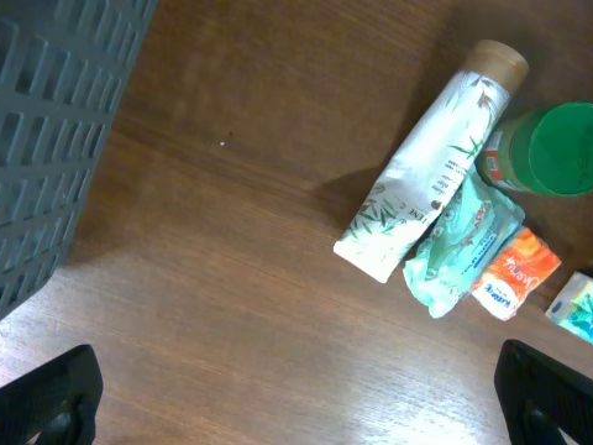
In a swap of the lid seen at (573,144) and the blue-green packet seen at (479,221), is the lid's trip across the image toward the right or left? left
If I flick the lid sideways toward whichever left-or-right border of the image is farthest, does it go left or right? left
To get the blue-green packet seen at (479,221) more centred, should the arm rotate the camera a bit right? yes
